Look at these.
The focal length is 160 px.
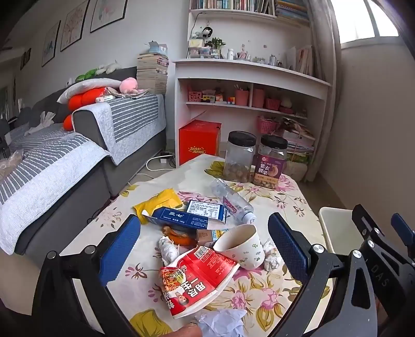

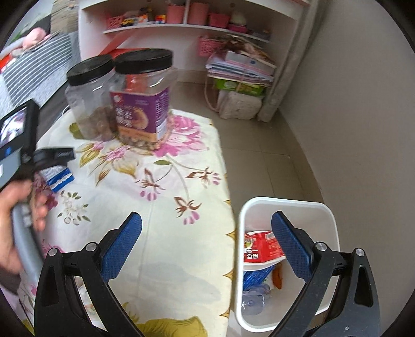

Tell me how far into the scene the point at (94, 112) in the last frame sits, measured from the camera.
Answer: About 221 mm
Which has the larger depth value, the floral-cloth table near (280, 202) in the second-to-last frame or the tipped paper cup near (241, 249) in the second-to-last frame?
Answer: The floral-cloth table
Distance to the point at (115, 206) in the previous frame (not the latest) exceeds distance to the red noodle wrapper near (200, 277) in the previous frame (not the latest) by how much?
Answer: About 182 mm
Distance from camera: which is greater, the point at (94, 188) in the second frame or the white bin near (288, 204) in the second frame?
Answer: The white bin near (288, 204) in the second frame
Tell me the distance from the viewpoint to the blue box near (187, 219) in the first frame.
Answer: About 330 mm
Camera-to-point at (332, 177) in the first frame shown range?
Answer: About 834 mm
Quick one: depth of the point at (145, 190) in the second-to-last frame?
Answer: About 488 mm
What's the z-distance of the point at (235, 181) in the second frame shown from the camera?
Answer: About 597 mm
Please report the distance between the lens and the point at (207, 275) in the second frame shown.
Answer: About 174 mm
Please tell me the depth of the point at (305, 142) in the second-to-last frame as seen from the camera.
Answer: About 914 mm
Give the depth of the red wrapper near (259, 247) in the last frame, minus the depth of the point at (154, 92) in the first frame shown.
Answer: -675 mm
